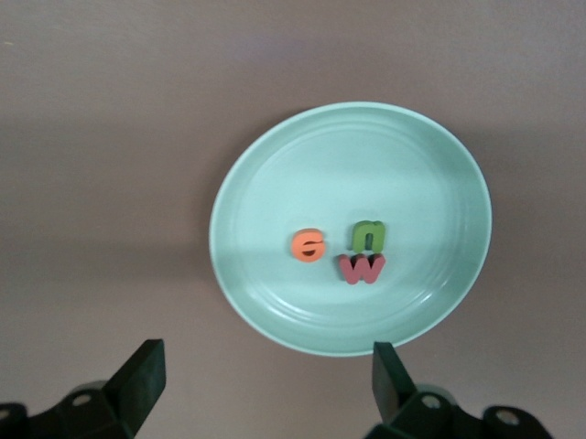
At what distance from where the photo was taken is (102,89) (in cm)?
23.3

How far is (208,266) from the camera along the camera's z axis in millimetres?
285

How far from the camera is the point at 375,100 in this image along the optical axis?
0.24m

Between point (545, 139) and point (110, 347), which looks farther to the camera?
point (110, 347)

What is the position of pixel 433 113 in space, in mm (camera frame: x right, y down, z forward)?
(96, -74, 244)

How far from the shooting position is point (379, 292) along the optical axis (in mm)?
292

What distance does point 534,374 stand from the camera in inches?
13.29

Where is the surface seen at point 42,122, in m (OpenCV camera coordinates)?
(-0.173, -0.068, 0.239)

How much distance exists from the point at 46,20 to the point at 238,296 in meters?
0.22

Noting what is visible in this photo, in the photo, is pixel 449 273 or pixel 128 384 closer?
pixel 128 384

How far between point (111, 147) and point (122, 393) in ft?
0.61

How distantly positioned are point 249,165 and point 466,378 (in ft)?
0.95

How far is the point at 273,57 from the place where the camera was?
0.749ft

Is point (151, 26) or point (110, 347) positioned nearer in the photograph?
point (151, 26)

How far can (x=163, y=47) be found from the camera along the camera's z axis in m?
0.22

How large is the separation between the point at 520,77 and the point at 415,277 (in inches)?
6.32

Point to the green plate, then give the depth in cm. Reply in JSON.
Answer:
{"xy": [351, 146], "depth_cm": 24.4}

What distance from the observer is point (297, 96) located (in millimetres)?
238
